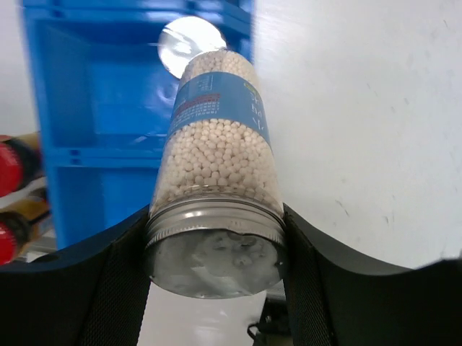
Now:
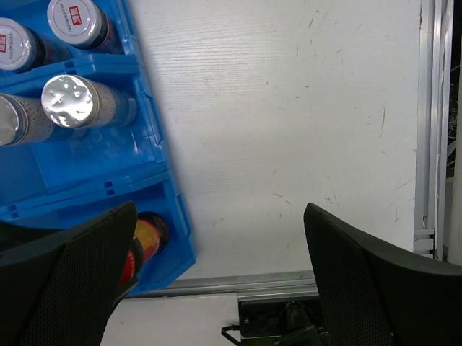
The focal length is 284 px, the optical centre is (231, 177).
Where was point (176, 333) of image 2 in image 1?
[194, 316]
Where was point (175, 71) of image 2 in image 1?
[278, 45]
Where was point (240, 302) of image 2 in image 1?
[267, 299]
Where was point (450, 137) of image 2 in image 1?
out of view
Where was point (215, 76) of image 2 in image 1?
[319, 63]
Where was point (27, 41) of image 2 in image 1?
out of view
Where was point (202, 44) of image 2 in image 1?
[317, 23]
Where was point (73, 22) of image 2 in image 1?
out of view
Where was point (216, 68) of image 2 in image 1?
[322, 54]
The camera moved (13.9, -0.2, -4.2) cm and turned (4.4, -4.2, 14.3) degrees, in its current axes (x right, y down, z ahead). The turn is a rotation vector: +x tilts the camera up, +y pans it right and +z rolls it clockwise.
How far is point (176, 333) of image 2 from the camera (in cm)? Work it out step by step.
Same point in image 1: (194, 316)
Lens distortion: small
Without the rotation = (194, 316) rotated by (-4.4, 4.2, -14.3) degrees = (253, 346)
Parallax in x = 253 − 176 = 77 px
Pixels from centre = 253 − 231 = 22 px
Depth = (focal length × move right − pixels from centre × move ahead) ÷ parallax = (284 × 13.9 − 22 × (-4.2)) ÷ 77 = (3947.6 − (-92.4)) ÷ 77 = 4040 ÷ 77 = 52.5 cm
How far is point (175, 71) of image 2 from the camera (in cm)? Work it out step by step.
Same point in image 1: (278, 45)
Lens distortion: small
Without the rotation = (278, 45) rotated by (-4.4, 4.2, -14.3) degrees = (267, 59)
Parallax in x = 267 − 175 = 92 px
Pixels from centre = 267 − 231 = 36 px
Depth = (focal length × move right − pixels from centre × move ahead) ÷ parallax = (284 × 13.9 − 36 × (-4.2)) ÷ 92 = (3947.6 − (-151.2)) ÷ 92 = 4098.8 ÷ 92 = 44.6 cm
